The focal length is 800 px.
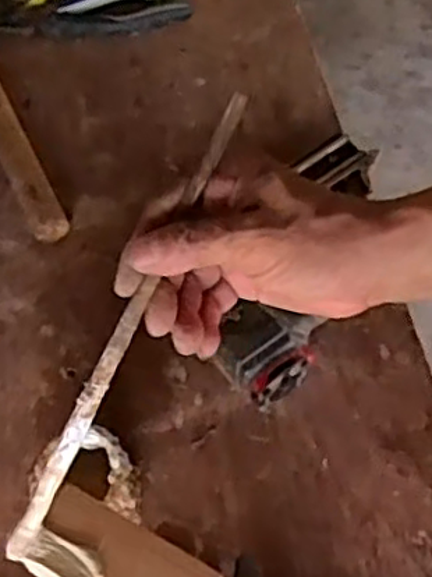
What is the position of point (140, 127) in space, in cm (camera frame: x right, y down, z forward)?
(-7.3, -15.6, 76.9)

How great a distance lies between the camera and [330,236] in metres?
0.382

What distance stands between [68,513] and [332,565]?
24.8 centimetres

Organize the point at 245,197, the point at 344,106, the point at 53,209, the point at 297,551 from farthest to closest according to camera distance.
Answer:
1. the point at 344,106
2. the point at 53,209
3. the point at 297,551
4. the point at 245,197

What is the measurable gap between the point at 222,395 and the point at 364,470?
0.126 meters

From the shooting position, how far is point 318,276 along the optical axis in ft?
1.255

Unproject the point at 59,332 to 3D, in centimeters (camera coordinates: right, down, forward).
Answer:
(-13.2, 3.7, 68.2)

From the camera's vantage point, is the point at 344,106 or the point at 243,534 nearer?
the point at 243,534

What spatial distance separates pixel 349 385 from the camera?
652 mm

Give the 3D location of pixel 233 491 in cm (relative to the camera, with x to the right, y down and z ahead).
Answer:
(1.4, 15.6, 62.5)

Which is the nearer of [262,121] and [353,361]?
[353,361]

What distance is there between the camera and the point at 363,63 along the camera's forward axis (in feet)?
6.409

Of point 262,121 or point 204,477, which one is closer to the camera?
point 204,477

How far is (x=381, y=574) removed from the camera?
1.952ft

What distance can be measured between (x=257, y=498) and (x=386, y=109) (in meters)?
1.434

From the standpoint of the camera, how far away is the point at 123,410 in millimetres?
649

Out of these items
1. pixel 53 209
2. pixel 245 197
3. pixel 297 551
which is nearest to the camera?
pixel 245 197

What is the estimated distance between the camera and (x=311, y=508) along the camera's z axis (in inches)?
24.33

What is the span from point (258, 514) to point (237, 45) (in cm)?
46.3

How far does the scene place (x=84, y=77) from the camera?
785 mm

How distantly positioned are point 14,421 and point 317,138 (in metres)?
0.382

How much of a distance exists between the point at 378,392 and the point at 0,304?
0.327 metres

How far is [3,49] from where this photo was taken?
2.632ft
